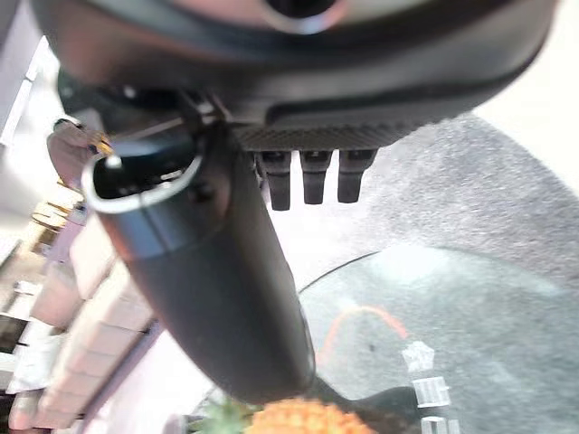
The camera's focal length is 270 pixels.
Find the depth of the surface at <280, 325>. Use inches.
Maybe 2.9 in.
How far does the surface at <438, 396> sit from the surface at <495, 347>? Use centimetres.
~5.3 cm
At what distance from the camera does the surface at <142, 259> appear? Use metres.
0.053 m from the camera.
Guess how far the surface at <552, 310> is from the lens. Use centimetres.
Roughly 16.7 cm from the viewpoint.
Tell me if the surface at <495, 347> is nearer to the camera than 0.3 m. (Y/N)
Y
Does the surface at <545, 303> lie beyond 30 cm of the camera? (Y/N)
N
